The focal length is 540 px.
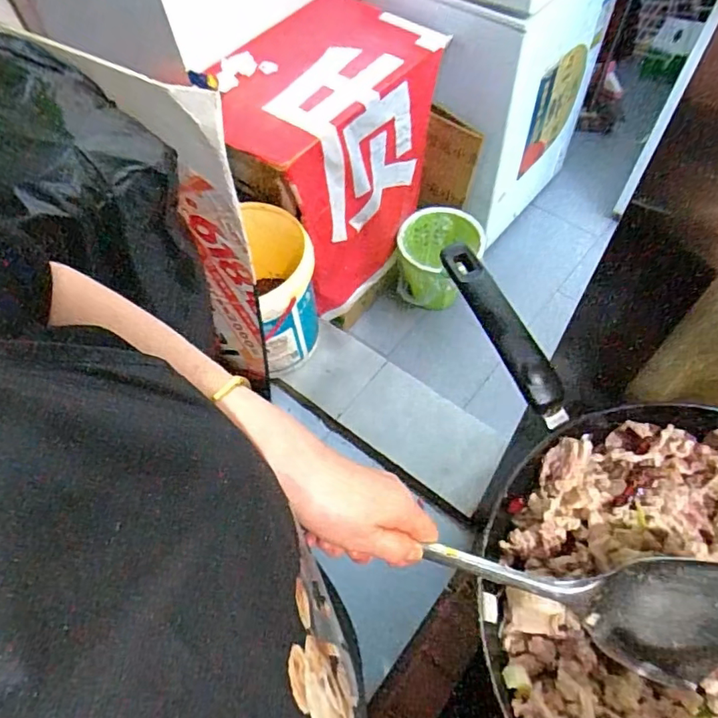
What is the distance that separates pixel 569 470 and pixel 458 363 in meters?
1.249

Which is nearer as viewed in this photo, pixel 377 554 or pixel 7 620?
pixel 7 620

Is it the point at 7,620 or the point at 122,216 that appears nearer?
the point at 7,620

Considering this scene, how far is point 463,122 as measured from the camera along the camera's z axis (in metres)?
1.405

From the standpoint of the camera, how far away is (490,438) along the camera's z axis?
50.52 inches

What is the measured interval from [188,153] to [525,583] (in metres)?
0.721

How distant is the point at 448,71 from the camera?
1.291 metres

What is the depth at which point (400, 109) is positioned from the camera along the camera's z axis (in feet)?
3.959

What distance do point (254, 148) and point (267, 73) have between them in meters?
0.193

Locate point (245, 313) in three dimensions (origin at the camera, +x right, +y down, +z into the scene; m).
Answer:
(-0.221, -0.088, 1.039)

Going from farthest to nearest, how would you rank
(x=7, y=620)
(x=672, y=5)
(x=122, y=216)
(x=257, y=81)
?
(x=672, y=5)
(x=257, y=81)
(x=122, y=216)
(x=7, y=620)

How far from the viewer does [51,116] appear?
0.616m

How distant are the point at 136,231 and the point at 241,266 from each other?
0.990 feet

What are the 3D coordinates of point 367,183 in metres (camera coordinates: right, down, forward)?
(0.020, -0.413, 1.259)

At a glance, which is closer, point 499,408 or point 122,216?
point 122,216

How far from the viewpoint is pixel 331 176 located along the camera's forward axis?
1.184 metres

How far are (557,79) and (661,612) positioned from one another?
4.654ft

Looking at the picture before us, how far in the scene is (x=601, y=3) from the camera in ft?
4.336

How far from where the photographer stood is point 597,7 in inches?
51.95

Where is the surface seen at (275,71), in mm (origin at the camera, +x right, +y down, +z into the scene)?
(-187, -642, 1195)

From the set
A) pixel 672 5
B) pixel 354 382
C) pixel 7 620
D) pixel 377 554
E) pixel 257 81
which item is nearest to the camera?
pixel 7 620

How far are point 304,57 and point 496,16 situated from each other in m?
0.444

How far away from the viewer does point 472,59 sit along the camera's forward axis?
125.0cm
